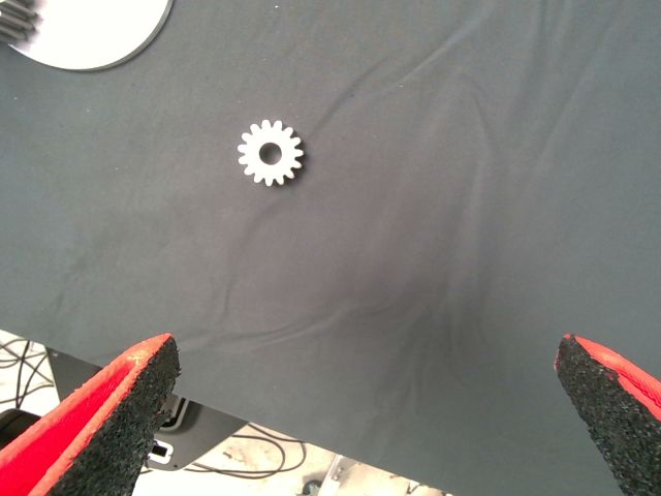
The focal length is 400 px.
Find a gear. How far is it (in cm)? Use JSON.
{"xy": [264, 138], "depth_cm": 25.4}
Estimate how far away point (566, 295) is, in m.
0.31
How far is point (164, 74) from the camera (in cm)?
26.4
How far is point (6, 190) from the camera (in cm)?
27.9
